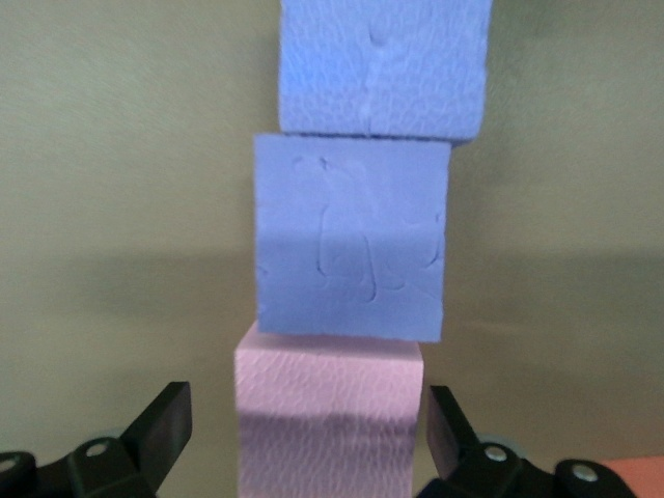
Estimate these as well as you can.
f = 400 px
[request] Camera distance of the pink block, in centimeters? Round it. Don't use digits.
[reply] Fourteen centimetres
